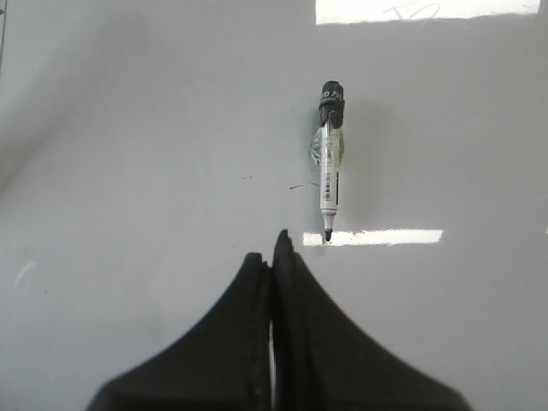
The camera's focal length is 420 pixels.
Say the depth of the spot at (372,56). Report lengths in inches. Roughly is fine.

16

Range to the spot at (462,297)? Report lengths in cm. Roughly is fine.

36

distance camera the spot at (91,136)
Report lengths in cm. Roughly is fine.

39

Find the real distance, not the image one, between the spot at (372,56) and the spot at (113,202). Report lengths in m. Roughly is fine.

0.28

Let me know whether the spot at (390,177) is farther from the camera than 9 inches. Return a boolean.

true

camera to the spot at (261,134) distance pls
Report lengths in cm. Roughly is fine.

39

